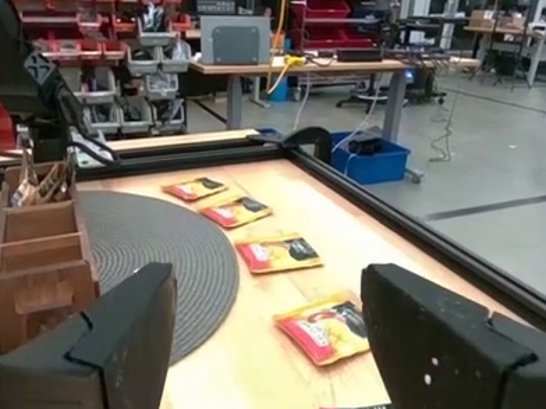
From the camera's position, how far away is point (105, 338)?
2.47 inches

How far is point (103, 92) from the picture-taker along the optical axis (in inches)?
80.13

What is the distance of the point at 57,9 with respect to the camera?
1.901 metres

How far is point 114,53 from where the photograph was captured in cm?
197.4

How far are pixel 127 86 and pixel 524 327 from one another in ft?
7.377

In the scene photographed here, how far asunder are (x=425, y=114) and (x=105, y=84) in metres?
3.224

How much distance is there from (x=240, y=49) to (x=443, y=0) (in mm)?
3330

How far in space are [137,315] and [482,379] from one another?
0.170 feet

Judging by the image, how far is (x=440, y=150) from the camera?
3.444m

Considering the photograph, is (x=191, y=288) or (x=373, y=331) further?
(x=191, y=288)

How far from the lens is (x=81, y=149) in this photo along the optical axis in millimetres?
622

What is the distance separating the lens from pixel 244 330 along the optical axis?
36.2cm

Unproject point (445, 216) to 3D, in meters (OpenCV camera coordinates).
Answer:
(0.877, 0.060, 2.431)

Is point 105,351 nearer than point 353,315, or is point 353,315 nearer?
point 105,351

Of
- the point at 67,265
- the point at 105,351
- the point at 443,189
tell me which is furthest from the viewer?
the point at 443,189

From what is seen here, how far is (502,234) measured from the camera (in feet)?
7.468

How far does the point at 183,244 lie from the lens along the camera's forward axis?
1.556 feet

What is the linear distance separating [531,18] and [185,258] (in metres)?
5.412

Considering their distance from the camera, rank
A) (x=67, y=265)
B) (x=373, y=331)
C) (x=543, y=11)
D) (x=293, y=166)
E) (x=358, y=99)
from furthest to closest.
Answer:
(x=543, y=11)
(x=358, y=99)
(x=293, y=166)
(x=67, y=265)
(x=373, y=331)

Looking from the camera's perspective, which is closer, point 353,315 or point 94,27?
point 353,315

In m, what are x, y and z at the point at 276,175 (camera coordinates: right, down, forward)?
(0.003, -0.043, 0.678)

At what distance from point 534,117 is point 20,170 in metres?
4.891

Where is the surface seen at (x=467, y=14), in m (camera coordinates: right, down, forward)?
(1.987, -1.967, 4.817)
